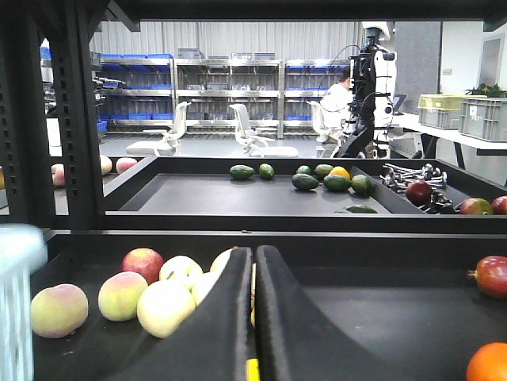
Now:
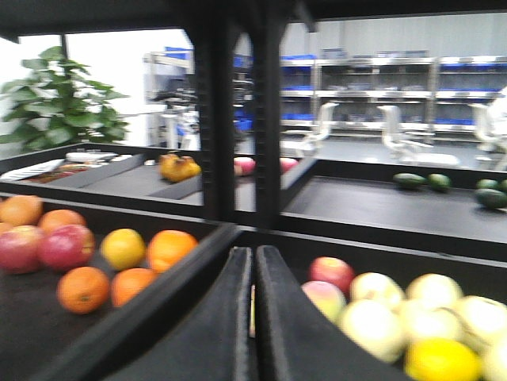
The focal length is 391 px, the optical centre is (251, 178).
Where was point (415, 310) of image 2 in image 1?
[205, 281]
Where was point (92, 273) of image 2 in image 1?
out of view
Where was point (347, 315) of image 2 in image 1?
[141, 298]
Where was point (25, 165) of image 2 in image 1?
out of view
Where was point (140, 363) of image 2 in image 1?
on the gripper
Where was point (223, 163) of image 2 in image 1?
[34, 167]
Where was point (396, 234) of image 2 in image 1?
[210, 220]
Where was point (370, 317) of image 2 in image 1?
[160, 294]
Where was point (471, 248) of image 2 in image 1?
[270, 225]
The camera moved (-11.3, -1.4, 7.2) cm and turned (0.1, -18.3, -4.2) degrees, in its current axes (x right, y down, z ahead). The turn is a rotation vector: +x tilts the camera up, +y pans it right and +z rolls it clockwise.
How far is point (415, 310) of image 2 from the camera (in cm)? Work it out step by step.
In image 1: (205, 281)
Lens distortion: small
Without the rotation = (205, 281) rotated by (-0.1, 18.3, 4.2) degrees = (323, 284)
Shift in x = 323 - 415 = -92 px
Pixels from centre = 323 - 251 = 72 px
Depth = (focal length · move right - pixels from centre · move ahead) / shift = (391 · (-11.3) - 72 · 7.2) / (-92) = (-4418.3 - 518.4) / (-92) = -4936.7 / (-92) = 53.7 cm
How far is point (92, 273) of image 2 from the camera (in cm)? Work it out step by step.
In image 1: out of view, so can't triangulate
Estimated depth ≈ 64.5 cm
